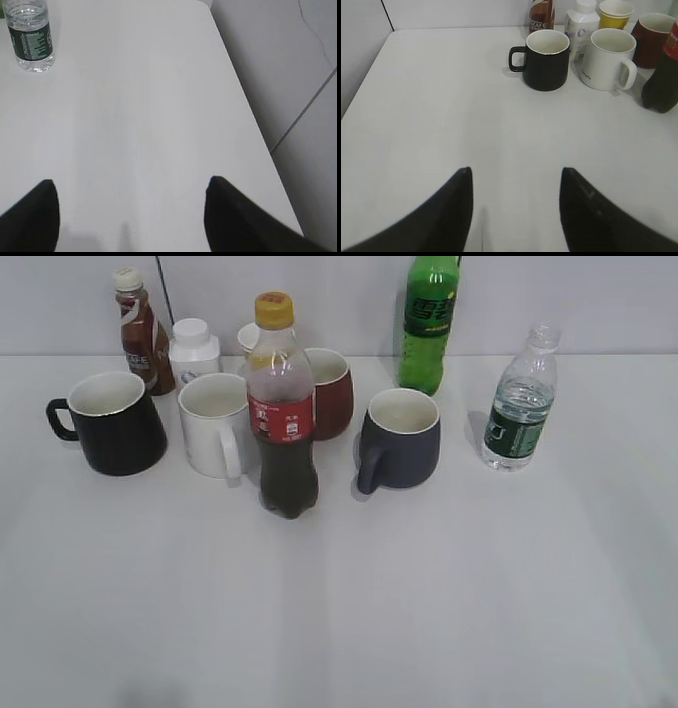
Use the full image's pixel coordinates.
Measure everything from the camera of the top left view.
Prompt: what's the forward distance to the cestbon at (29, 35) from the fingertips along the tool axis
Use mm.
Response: 340 mm.

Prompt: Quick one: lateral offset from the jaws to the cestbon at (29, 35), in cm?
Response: Left 13.4 cm.

